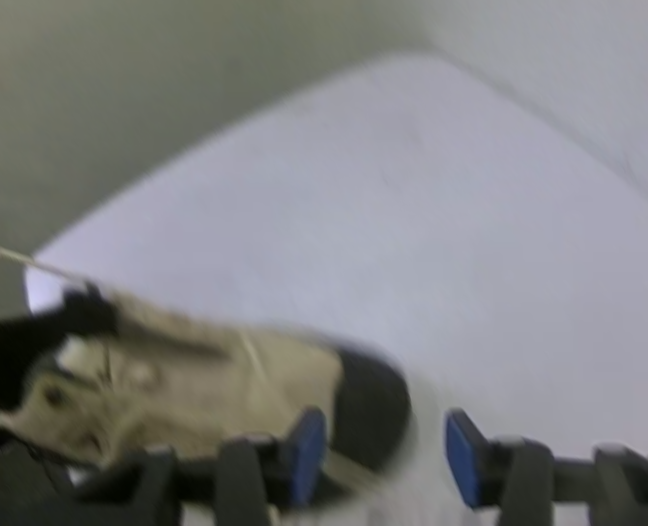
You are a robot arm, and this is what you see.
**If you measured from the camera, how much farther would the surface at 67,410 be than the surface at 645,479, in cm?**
14.0 cm more distance.

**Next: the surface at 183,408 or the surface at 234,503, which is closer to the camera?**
The surface at 234,503 is closer.

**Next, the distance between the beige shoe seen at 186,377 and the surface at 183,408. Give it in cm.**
Around 2.2 cm.

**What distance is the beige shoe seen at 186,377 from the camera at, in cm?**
Around 23.7 cm.

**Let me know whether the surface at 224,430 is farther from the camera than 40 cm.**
no

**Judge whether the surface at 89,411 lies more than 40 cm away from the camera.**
no

